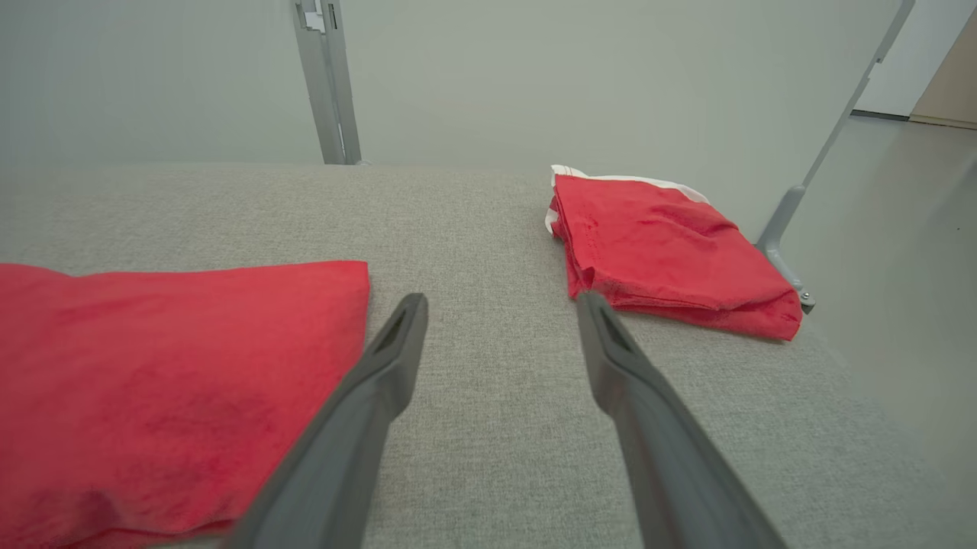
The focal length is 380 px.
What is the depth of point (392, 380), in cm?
8.2
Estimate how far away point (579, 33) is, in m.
0.565
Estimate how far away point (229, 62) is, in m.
0.563
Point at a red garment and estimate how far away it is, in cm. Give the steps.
Location: (666, 258)
Edges: (553, 230), (780, 275)
Size in the image = √((780 − 553)² + (275 − 230)²) = 231 px
Actual size ≈ 17.2 cm
Depth = focal length × actual size / size in the image = 380 × 17.2 / 231 = 28.3 cm
